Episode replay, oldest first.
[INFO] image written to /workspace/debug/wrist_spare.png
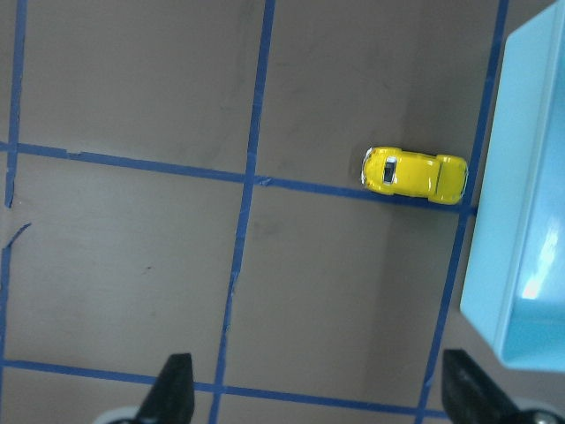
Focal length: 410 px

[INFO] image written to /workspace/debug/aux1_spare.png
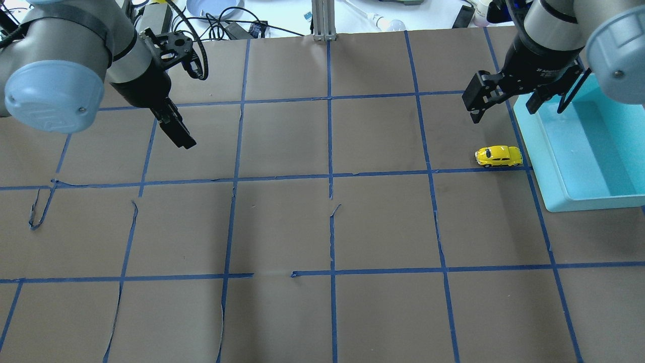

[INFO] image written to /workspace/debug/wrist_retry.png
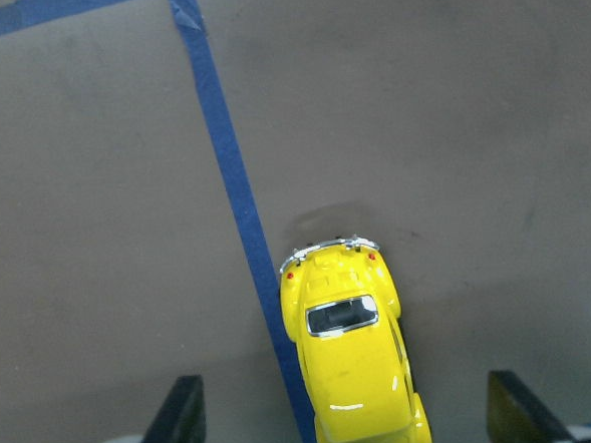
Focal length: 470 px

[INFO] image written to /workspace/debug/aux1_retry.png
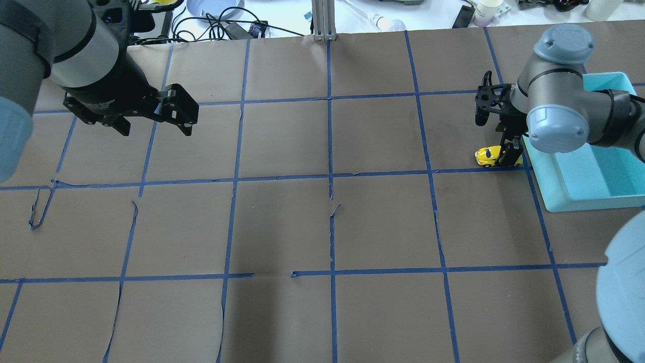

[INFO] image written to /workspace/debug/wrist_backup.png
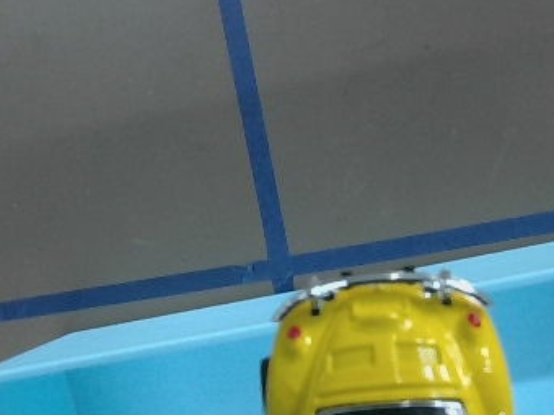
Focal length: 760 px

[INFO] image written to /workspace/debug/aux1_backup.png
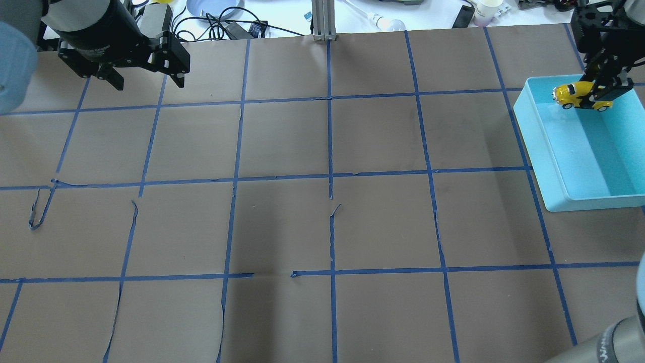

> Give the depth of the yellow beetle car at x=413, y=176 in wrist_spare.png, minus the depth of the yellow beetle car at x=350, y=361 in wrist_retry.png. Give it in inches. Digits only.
9.6
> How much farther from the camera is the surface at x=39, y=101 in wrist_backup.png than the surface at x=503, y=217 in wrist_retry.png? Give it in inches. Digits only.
6.9
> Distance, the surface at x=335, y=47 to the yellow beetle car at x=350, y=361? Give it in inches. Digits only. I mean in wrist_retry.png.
4.7
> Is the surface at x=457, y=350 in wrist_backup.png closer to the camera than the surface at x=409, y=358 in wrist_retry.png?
Yes
